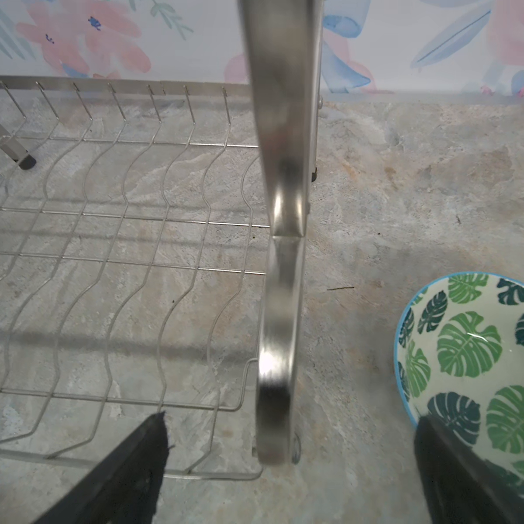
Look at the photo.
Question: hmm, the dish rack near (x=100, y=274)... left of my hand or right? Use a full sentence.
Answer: Compared with the jaws, the dish rack near (x=100, y=274) is off to the left.

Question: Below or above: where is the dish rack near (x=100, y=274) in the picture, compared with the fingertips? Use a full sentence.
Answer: In the picture, the dish rack near (x=100, y=274) is above the fingertips.

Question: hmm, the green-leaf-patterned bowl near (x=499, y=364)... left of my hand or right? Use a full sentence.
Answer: Compared with the jaws, the green-leaf-patterned bowl near (x=499, y=364) is off to the right.

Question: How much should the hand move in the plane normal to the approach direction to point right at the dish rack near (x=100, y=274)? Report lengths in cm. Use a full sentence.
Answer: The alignment correction needed for the dish rack near (x=100, y=274) in gripper coordinates is 16.7 centimeters left and 4.0 centimeters down.

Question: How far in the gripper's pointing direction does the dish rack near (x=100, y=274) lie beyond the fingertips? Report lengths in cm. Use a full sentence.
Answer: In the gripper's forward direction, the gap from the tips to the dish rack near (x=100, y=274) measures 17.0 centimeters.

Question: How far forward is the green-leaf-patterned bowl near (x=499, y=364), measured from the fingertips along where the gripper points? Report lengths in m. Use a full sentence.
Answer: Counting only the direction the gripper points, the green-leaf-patterned bowl near (x=499, y=364) is ahead of the jaw tips by 0.095 meters.

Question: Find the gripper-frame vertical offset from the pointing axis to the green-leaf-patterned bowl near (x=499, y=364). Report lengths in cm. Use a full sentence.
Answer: The gripper's vertical error to the green-leaf-patterned bowl near (x=499, y=364), expressed in its own frame, is 7.1 centimeters down.

